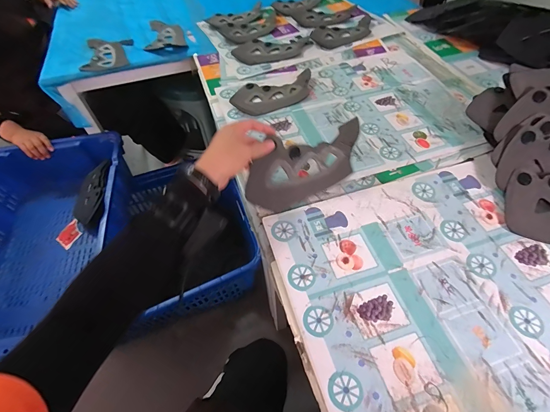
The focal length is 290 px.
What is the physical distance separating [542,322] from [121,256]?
1.837 ft

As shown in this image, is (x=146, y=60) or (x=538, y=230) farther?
(x=146, y=60)

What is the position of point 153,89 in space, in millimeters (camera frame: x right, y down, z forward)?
(-511, -490, 1234)

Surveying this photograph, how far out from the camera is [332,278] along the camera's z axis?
16.76 inches

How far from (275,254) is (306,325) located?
114 millimetres

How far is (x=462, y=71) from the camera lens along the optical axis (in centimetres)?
77.1

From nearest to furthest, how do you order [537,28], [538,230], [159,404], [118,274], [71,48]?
[118,274]
[538,230]
[537,28]
[71,48]
[159,404]

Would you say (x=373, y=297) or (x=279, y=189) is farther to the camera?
(x=279, y=189)

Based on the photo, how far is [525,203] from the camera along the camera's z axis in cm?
48.7

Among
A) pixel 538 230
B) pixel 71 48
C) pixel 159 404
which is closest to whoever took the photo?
pixel 538 230

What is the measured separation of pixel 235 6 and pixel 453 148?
104.3 centimetres

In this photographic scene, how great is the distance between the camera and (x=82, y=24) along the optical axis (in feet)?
3.168

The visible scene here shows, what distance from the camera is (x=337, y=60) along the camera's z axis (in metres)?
0.805

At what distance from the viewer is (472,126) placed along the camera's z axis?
2.053ft

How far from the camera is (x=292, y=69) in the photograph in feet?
2.571

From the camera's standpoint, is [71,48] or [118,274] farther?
[71,48]

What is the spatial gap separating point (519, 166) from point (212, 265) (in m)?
0.910

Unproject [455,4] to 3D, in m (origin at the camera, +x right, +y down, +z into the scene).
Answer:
(0.534, -0.598, 0.871)

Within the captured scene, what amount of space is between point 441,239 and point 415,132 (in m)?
0.267

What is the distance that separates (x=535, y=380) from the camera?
0.343m

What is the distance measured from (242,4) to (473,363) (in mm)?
1355

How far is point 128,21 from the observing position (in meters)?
0.998

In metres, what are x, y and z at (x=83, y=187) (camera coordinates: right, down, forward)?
(-0.621, -0.060, 0.944)
